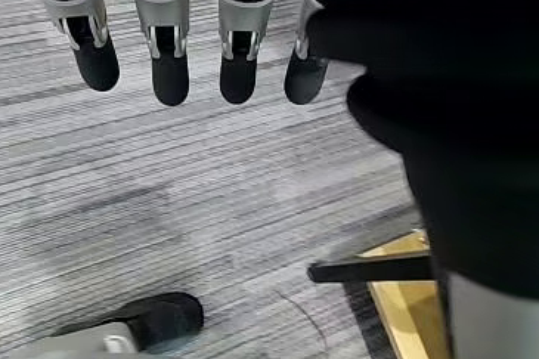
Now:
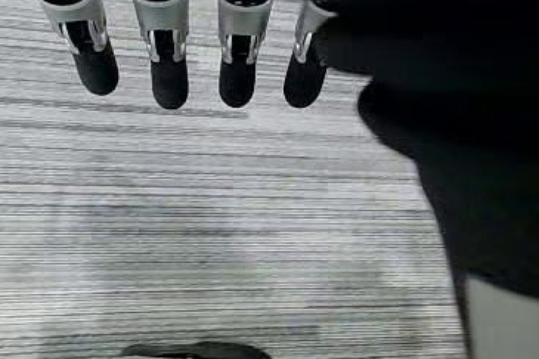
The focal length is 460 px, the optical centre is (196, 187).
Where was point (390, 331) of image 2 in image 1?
[293, 238]
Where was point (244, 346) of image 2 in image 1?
[166, 294]
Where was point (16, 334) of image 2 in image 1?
out of view
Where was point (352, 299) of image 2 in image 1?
[253, 221]
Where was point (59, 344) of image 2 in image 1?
out of view
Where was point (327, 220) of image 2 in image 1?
[214, 157]
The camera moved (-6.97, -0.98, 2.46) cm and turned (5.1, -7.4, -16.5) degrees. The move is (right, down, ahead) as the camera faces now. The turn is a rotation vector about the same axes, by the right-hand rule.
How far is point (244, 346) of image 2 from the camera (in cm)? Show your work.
Match in image 1: (166, 294)
Lens distortion: small
Without the rotation = (166, 294) rotated by (-5.1, 7.4, 16.5) degrees = (189, 332)
Disparity in x = 189 - 244 = -55 px
Pixels from centre = 189 - 196 = -7 px
Depth = (focal length × move right - pixels from centre × move ahead) / disparity = (460 × (-6.97) - (-7) × 2.46) / (-55) = (-3206.2 - (-17.22)) / (-55) = -3188.98 / (-55) = 58.0 cm
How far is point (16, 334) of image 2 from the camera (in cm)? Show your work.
Match in image 1: out of view, so can't triangulate
Depth by eye ≈ 54.3 cm
